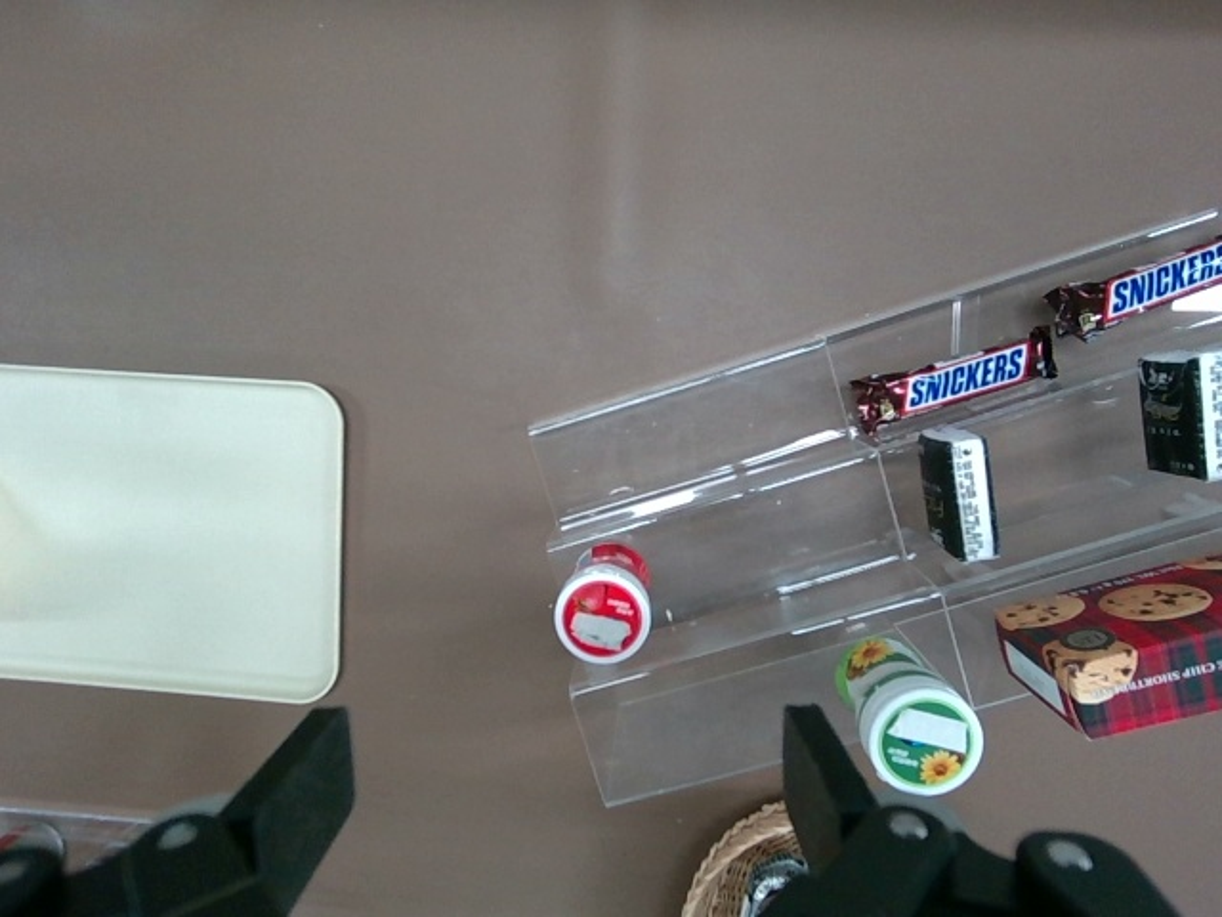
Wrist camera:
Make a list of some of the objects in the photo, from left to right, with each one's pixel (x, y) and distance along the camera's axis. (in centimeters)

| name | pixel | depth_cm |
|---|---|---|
| wicker basket | [720, 885] | 60.0 |
| clear plastic organizer | [776, 535] | 58.4 |
| snickers chocolate bar | [881, 400] | 49.0 |
| small black box | [961, 514] | 43.3 |

